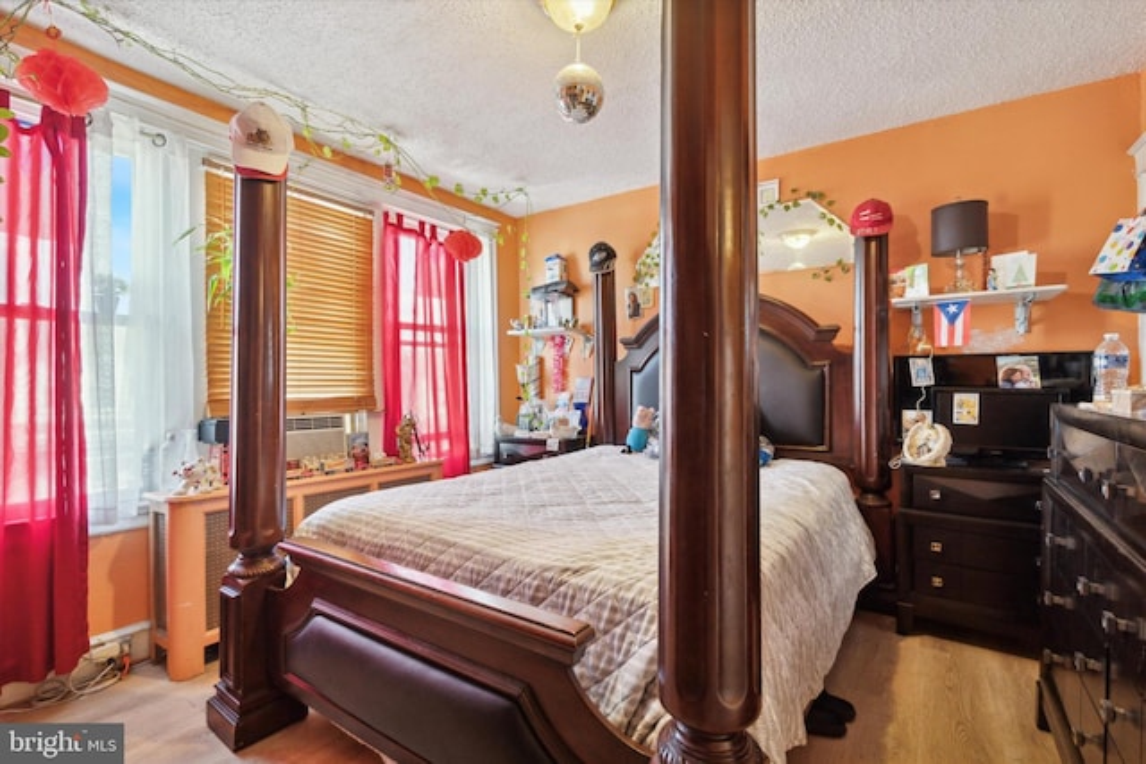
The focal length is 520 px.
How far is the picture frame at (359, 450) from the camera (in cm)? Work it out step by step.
Endpoints: (357, 432), (359, 469)
True span ≈ 22.3 cm
Span in the image = √((359 − 357)² + (469 − 432)²) = 37 px
Distance = focal length × true span / span in the image = 520 × 22.3 / 37 = 313.4 cm
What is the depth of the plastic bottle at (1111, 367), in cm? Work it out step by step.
Endpoints: (1107, 332), (1107, 402)
True span ≈ 23.4 cm
Span in the image = 402 − 332 = 70 px
Distance = focal length × true span / span in the image = 520 × 23.4 / 70 = 173.8 cm
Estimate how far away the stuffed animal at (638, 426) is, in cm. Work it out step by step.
Endpoints: (650, 407), (633, 453)
True span ≈ 29.6 cm
Span in the image = √((650 − 633)² + (453 − 407)²) = 49 px
Distance = focal length × true span / span in the image = 520 × 29.6 / 49 = 314.1 cm
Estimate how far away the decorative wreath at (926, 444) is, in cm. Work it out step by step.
Endpoints: (902, 444), (952, 444)
True span ≈ 23.8 cm
Span in the image = 952 − 902 = 50 px
Distance = focal length × true span / span in the image = 520 × 23.8 / 50 = 247.5 cm
